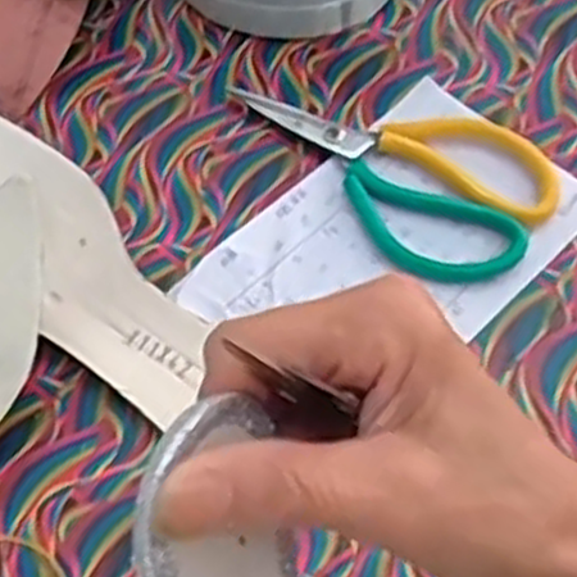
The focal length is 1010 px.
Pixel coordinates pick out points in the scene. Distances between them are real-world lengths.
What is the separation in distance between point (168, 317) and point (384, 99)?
0.648 feet

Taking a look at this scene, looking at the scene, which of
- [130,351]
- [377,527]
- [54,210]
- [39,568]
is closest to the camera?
[377,527]

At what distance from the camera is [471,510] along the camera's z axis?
9.93 inches

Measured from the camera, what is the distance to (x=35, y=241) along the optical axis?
1.574 feet

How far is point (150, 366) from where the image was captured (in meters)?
0.49

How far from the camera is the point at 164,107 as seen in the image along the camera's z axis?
1.958 feet

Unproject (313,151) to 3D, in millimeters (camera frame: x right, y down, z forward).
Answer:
(14, -78, 572)

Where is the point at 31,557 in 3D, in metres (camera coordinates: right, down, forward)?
(-0.116, 0.121, 0.449)

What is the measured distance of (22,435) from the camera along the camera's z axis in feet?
1.59

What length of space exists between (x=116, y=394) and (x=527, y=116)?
287 mm

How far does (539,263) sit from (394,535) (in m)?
0.31

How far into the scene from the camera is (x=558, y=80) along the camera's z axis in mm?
601

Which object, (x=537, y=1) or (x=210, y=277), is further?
(x=537, y=1)

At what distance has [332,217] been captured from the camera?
551 mm

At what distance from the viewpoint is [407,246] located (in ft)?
1.77

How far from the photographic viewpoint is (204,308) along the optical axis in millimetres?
510

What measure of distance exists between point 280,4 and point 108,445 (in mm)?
295

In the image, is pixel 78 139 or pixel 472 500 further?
pixel 78 139

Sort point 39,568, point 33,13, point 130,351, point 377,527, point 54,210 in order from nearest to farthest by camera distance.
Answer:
point 377,527 → point 39,568 → point 130,351 → point 54,210 → point 33,13

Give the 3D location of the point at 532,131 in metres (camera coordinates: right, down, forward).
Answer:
(0.139, -0.090, 0.585)

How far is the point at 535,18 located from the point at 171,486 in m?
0.49

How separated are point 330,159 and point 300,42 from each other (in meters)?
0.10

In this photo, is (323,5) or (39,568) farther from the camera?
(323,5)
